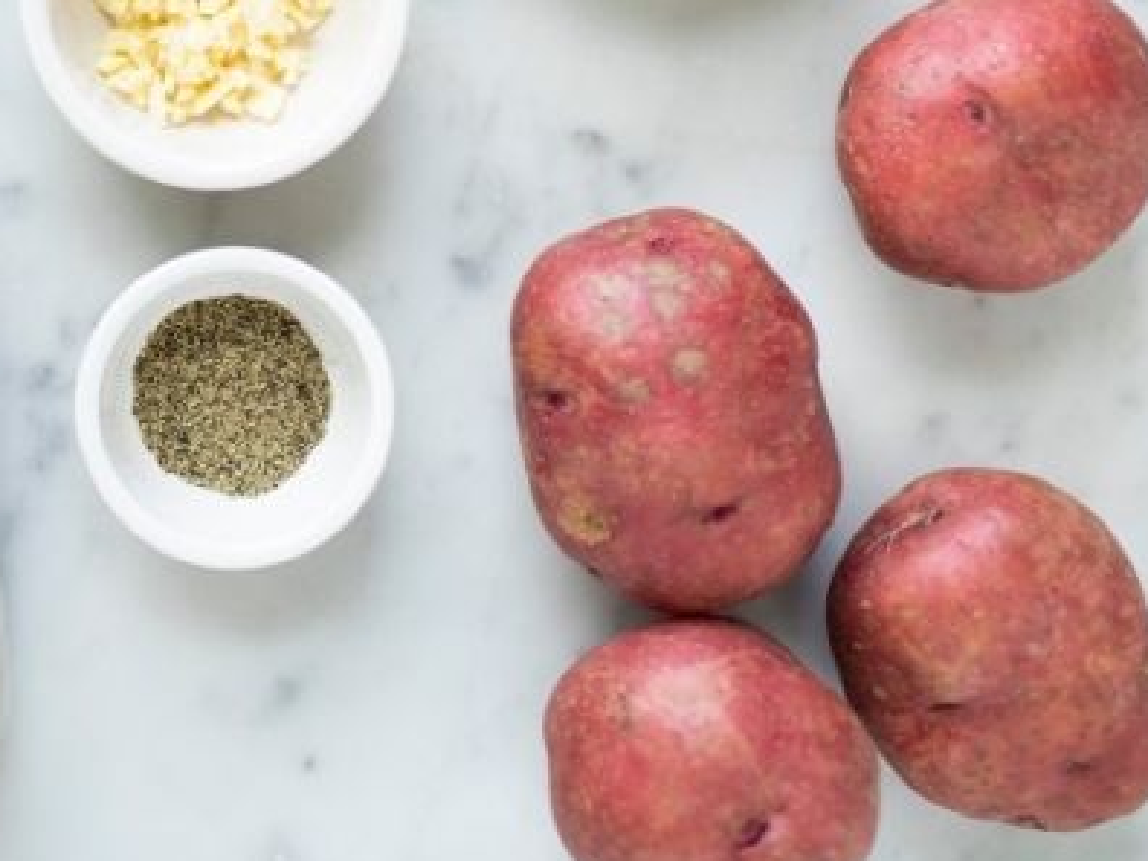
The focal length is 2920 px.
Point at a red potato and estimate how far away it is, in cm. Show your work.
Location: (671, 410)
Edge pixels: (613, 221), (734, 601)
Span in the image = √((734 − 613)² + (601 − 221)²) = 399 px
Physical span ≈ 6.8 cm
Depth = focal length × physical span ÷ span in the image = 2920 × 6.8 ÷ 399 = 49.8 cm
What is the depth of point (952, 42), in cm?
50.5
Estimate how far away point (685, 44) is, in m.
0.54
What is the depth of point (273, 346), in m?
0.53
